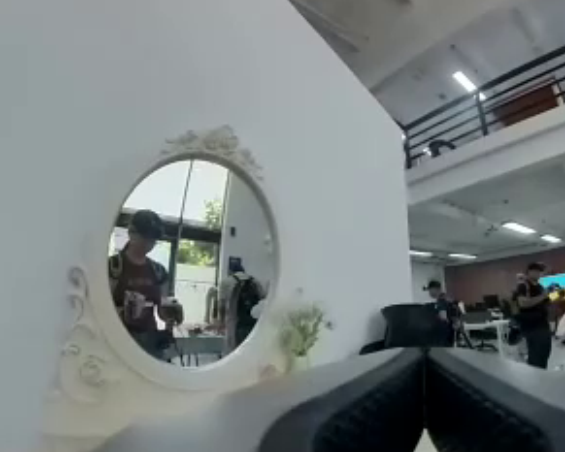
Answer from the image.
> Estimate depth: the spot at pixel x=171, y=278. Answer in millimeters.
Around 833mm.
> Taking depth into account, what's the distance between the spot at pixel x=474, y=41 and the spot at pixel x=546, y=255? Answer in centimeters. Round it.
Close to 466cm.
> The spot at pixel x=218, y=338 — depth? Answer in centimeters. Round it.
I'd estimate 84cm.
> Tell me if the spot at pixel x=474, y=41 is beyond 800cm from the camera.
No
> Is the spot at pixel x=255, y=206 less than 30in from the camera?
No
